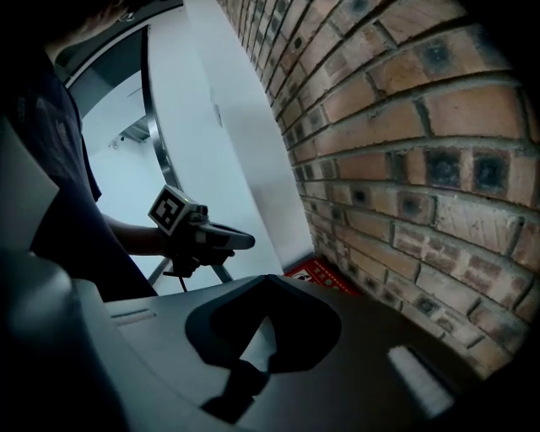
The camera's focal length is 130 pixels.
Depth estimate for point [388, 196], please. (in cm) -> about 16.5 cm
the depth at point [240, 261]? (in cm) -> about 70.0 cm
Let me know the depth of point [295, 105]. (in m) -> about 0.278 m
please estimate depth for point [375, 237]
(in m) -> about 0.219 m
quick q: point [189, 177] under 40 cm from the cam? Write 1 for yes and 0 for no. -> 0
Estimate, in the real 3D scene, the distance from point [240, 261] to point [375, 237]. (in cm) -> about 66.0 cm
